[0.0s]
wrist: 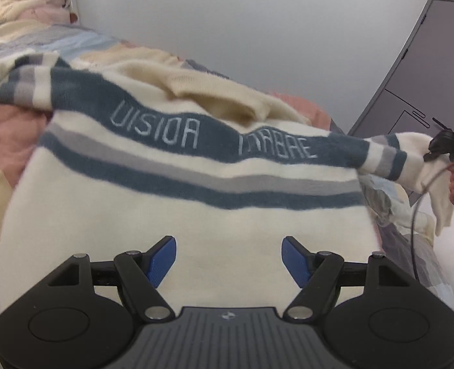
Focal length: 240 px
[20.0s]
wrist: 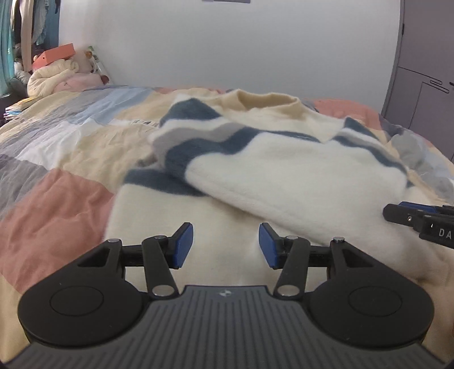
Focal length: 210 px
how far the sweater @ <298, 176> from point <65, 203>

roughly 0.29 m

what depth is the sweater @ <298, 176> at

roughly 0.24 m

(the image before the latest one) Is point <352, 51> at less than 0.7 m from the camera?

no

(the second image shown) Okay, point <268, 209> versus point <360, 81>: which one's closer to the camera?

point <268, 209>

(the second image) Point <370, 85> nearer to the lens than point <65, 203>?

no

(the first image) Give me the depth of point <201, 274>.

roughly 0.20 m

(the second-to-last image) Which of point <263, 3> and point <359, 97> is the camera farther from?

point <359, 97>

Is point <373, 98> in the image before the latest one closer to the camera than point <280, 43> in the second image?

no

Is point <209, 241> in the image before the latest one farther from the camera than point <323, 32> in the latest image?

no

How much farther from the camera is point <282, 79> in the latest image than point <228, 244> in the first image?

1.06 m

